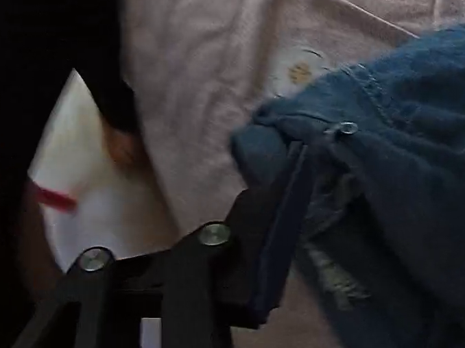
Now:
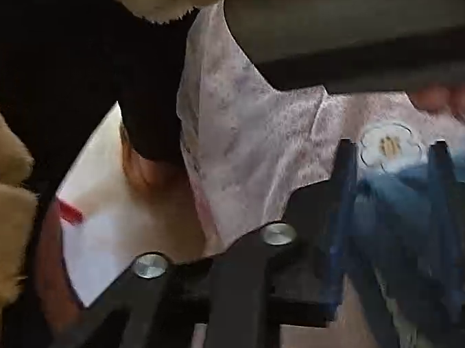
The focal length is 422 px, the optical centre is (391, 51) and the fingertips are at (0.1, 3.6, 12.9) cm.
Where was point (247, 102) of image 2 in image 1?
[169, 55]
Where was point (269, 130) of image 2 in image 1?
[186, 77]
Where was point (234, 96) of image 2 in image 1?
[158, 52]
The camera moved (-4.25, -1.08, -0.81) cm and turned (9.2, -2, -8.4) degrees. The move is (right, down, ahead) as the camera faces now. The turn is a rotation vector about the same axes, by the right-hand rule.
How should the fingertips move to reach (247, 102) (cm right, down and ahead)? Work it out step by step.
In image 1: (169, 55)
Lens distortion: too large to triangulate
Depth ≈ 24.1 cm
Right of the camera ≈ -8.6 cm
Down from the camera ≈ 3.1 cm
From the fingertips = (right, down, depth) - fingertips = (-8.6, 3.1, 24.1) - (0.1, 3.6, 12.9) = (-8.7, -0.5, 11.2) cm
Would closing now pinch that exact spot? no
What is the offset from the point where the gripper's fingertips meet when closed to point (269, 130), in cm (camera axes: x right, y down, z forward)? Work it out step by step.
In image 1: (186, 77)
Lens distortion: too large to triangulate
Depth ≈ 22.5 cm
Right of the camera ≈ -6.8 cm
Down from the camera ≈ 4.4 cm
From the fingertips = (right, down, depth) - fingertips = (-6.8, 4.4, 22.5) - (0.1, 3.6, 12.9) = (-6.9, 0.8, 9.6) cm
Would closing now pinch that exact spot? no
